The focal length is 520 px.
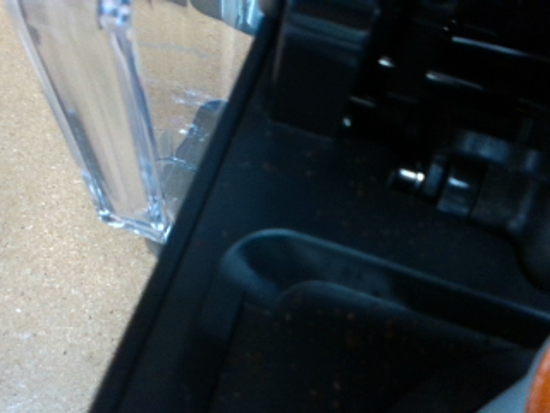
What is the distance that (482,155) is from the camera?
7.2 cm

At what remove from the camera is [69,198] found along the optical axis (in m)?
0.36

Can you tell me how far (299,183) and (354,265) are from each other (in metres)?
0.01

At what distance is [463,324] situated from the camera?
3.12 inches

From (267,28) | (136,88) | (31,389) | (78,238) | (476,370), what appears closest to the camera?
(476,370)

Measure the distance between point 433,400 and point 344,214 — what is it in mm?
27

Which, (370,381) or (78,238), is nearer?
(370,381)

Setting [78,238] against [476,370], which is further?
[78,238]

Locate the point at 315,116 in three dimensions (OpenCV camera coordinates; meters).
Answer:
(0.005, -0.013, 0.079)

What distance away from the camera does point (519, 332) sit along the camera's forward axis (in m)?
0.08

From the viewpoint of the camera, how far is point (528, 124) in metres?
0.07

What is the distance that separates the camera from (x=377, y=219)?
77 mm

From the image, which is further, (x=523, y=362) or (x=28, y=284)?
(x=28, y=284)

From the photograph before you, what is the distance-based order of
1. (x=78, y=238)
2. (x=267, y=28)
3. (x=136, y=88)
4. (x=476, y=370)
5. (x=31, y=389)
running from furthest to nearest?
(x=78, y=238) → (x=31, y=389) → (x=136, y=88) → (x=267, y=28) → (x=476, y=370)

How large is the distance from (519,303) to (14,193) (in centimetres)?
35.6

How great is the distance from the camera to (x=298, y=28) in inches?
2.65

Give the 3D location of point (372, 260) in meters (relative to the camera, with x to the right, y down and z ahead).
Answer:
(0.013, 0.008, 0.074)

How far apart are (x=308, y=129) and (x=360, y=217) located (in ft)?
0.05

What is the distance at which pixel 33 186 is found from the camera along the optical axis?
36.1 cm

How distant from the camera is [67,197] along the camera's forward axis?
361 millimetres

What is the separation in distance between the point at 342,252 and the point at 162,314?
0.085 ft

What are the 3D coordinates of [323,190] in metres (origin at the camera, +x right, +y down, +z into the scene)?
(0.006, -0.002, 0.078)

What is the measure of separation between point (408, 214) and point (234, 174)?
0.086 feet
